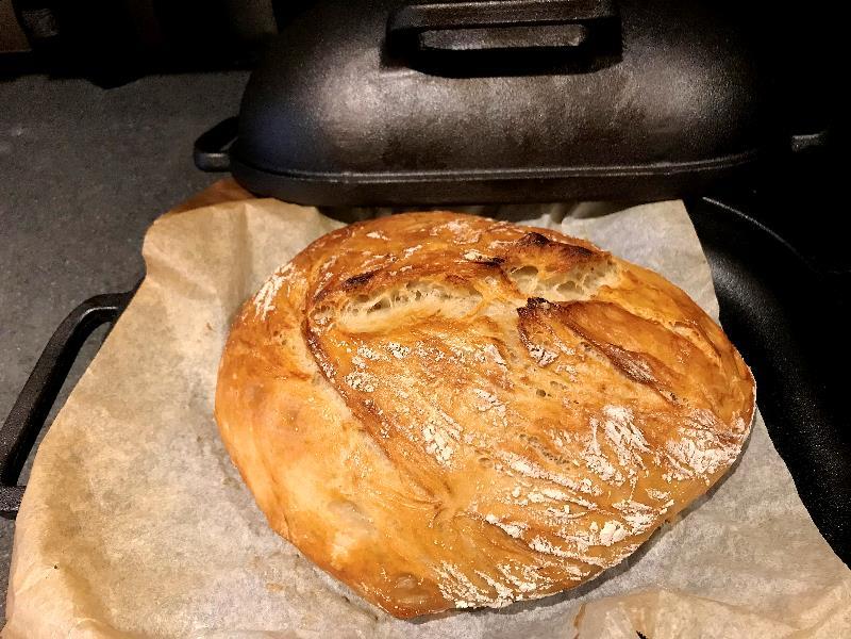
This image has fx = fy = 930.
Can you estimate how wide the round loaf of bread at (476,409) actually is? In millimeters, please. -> ~242 millimeters.
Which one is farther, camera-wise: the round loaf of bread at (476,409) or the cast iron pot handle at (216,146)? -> The cast iron pot handle.
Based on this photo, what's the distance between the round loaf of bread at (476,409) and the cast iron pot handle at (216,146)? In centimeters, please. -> ~24 centimeters.
